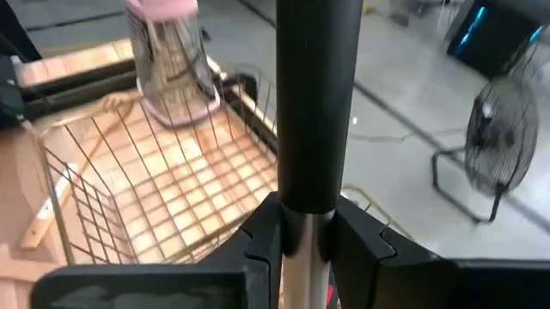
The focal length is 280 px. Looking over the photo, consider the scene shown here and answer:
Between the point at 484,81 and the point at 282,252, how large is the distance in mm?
2600

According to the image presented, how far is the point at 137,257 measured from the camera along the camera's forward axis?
0.35 m

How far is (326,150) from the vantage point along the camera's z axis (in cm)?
7.4

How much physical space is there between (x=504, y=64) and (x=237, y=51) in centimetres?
205.6

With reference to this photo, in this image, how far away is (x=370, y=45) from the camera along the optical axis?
2394mm

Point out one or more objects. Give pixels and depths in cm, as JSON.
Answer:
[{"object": "round handle", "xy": [314, 103], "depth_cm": 6.9}]

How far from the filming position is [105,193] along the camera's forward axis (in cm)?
40.0

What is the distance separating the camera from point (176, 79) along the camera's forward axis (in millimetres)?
437

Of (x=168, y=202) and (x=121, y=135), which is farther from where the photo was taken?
(x=121, y=135)

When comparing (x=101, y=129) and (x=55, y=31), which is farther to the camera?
(x=55, y=31)

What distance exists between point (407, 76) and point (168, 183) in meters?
2.12

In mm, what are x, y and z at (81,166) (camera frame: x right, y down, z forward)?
(-307, 19, 425)

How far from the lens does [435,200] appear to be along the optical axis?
1.35 m

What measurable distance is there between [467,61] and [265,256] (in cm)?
288.4

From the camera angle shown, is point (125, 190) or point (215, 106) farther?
point (215, 106)

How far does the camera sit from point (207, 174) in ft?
1.41

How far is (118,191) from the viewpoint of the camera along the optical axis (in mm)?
403

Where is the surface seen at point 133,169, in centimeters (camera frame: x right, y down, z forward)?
(-22.7, 2.3, 42.9)
